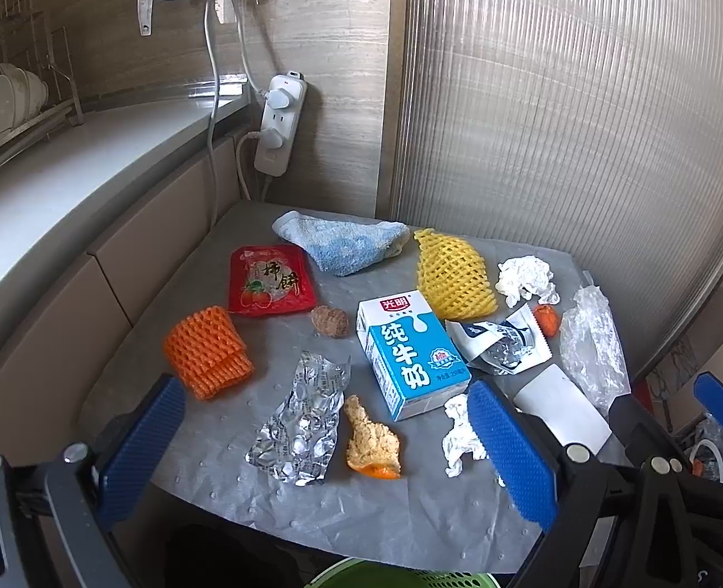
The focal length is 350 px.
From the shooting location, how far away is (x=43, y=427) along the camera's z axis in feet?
0.653

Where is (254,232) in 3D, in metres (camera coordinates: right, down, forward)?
(-0.143, -0.083, 0.445)

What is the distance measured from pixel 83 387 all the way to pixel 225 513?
0.193m

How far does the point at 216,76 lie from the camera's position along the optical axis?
1.165 ft

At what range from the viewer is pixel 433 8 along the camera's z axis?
31.5 cm

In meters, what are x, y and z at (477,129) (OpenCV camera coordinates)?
(0.167, -0.227, 0.428)

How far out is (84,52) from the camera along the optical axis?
381 mm

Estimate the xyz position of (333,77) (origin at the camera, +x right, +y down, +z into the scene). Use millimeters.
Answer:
(-32, -305, 420)

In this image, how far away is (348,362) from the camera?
30.9cm

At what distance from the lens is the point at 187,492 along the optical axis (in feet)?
0.727

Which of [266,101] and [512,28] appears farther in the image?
[266,101]

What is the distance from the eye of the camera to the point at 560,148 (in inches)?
16.26

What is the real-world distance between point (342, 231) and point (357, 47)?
0.859 feet

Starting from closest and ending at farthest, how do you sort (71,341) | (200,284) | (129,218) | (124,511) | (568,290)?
(124,511) → (71,341) → (129,218) → (200,284) → (568,290)

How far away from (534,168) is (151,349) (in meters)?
0.548

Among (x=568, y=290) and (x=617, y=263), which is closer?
(x=568, y=290)

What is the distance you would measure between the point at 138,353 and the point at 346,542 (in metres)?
0.265

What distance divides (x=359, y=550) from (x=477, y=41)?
1.798 ft

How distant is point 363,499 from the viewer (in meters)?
0.231

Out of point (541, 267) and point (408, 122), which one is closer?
point (541, 267)

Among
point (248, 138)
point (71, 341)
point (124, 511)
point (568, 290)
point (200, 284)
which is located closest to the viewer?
point (124, 511)

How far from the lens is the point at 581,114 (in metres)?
0.367

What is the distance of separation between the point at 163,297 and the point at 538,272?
1.442 ft
